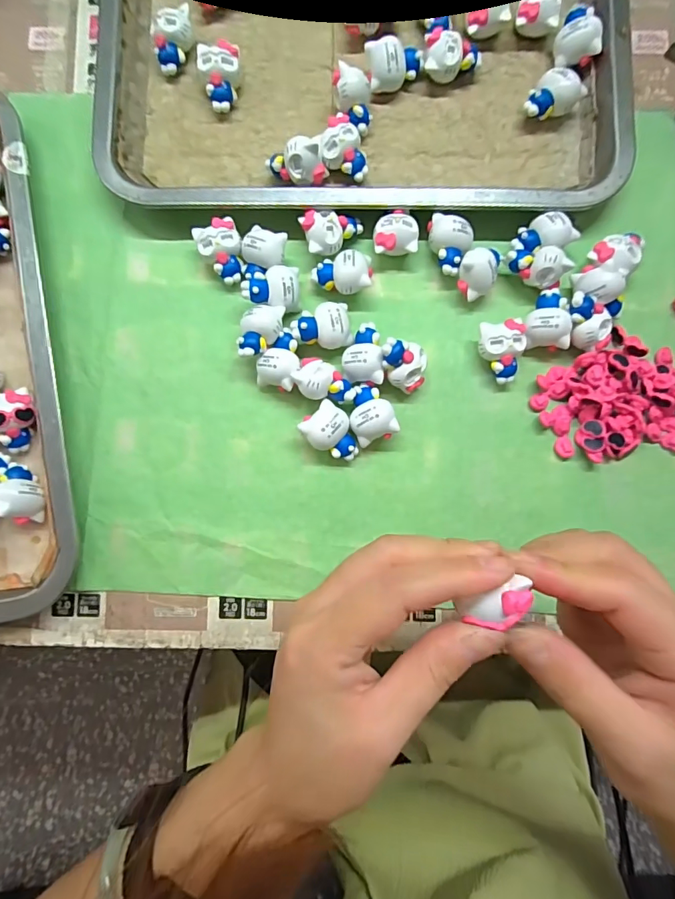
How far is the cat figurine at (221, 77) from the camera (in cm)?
27.4
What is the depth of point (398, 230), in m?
0.26
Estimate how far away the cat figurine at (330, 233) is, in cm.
26.7
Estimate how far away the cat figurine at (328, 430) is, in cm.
25.6
